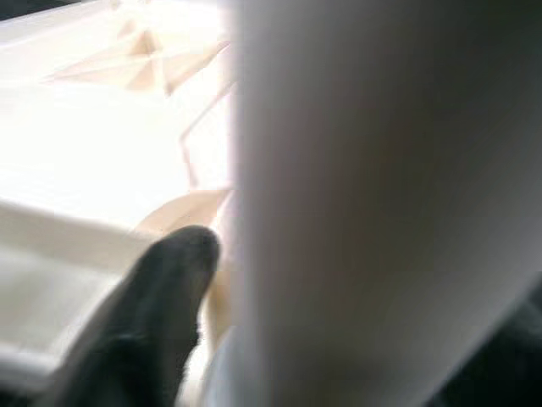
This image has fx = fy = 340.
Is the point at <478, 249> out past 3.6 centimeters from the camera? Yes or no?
Yes
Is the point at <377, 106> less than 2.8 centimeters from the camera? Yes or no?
No
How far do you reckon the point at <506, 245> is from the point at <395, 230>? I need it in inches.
Close to 1.0 inches.
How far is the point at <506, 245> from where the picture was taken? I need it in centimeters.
Depth: 6.4 centimeters.
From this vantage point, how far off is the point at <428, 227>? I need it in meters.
0.075 meters.
